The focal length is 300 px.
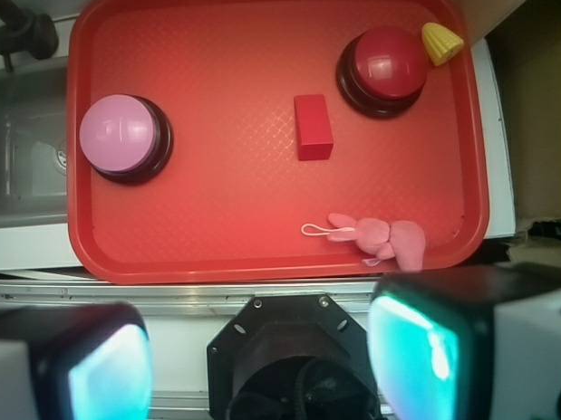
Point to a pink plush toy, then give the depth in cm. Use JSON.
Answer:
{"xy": [379, 238], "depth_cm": 26.8}

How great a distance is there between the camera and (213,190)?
29.0 cm

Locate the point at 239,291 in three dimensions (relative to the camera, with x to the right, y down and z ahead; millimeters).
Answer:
(-38, 78, 281)

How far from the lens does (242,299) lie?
0.281 metres

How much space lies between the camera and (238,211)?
29.0cm

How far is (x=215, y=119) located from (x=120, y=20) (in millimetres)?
152

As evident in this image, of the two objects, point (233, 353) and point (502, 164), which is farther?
point (502, 164)

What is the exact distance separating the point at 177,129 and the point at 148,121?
0.114 ft

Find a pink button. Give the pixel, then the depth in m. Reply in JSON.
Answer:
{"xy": [122, 136], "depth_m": 0.254}

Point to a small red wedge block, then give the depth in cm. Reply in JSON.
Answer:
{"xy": [312, 127], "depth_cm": 28.1}

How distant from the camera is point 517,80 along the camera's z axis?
304 mm

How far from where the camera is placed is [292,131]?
299mm

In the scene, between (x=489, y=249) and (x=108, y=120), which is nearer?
(x=108, y=120)

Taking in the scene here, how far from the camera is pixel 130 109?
25.8cm

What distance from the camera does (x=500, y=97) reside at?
32.6 cm

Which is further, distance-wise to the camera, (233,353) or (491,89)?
(491,89)

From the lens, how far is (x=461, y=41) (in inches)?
11.37

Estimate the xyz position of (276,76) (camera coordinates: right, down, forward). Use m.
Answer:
(-0.003, -0.135, 0.301)

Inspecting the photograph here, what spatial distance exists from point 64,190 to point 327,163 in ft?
0.870

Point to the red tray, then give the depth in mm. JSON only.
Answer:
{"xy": [216, 220], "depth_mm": 288}

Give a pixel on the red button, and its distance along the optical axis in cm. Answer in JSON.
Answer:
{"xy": [384, 68], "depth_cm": 27.5}

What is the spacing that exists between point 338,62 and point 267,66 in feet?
0.235
